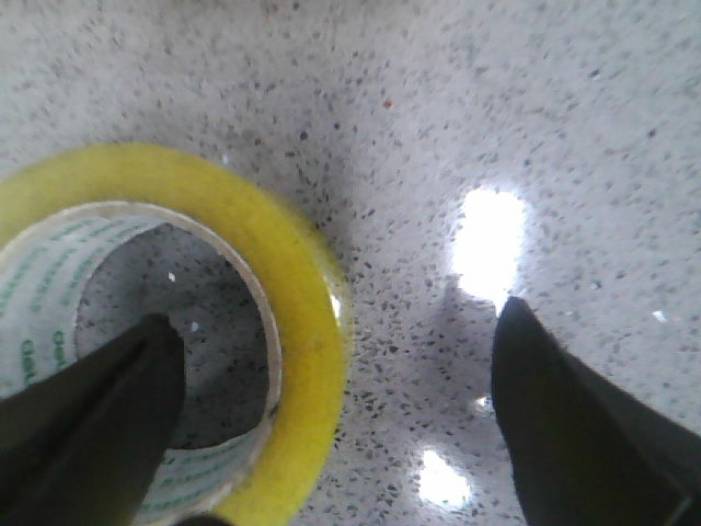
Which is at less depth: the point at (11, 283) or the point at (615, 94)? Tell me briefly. The closer one is the point at (11, 283).
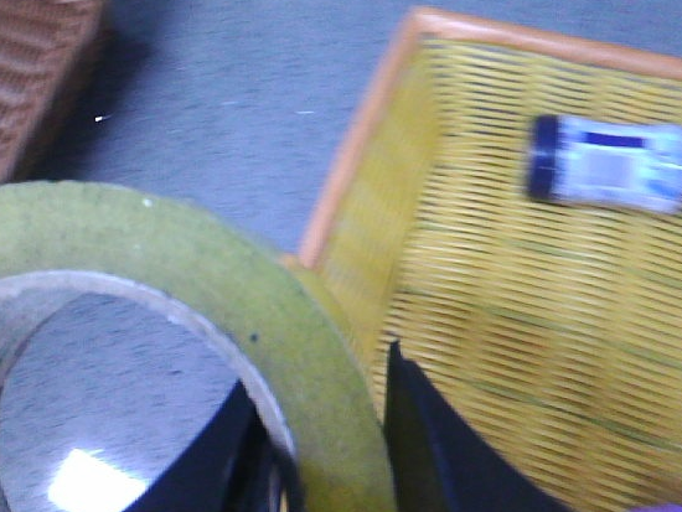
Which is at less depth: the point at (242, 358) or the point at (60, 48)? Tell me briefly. The closer one is the point at (242, 358).
